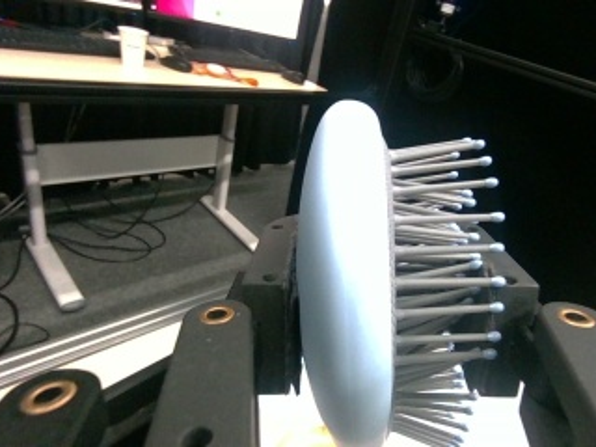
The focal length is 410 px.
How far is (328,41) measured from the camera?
57.62 inches

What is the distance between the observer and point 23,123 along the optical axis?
131.2 cm

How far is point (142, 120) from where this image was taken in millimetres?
1745

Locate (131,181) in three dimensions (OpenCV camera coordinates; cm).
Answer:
(-82.0, -20.8, 208.7)

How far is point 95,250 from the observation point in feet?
5.347

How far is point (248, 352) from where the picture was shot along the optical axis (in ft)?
0.204

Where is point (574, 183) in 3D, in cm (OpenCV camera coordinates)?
(81.0, -11.8, 110.8)

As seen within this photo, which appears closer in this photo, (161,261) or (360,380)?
(360,380)

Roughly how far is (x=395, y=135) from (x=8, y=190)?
1534mm

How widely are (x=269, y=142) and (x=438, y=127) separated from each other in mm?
1263

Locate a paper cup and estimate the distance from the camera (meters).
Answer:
(135,45), 1.150 meters

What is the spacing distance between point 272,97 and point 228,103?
0.492 feet

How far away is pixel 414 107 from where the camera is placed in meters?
1.472

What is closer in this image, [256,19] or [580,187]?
[580,187]

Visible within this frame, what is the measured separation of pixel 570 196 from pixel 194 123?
1.497 m

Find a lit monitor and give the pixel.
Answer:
(220,15)

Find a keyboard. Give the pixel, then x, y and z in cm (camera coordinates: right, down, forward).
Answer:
(28, 38), at (-69.0, -47.9, 110.5)

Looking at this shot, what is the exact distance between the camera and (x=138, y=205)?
192.8 centimetres

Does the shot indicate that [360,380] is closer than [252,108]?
Yes

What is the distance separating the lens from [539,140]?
1162mm
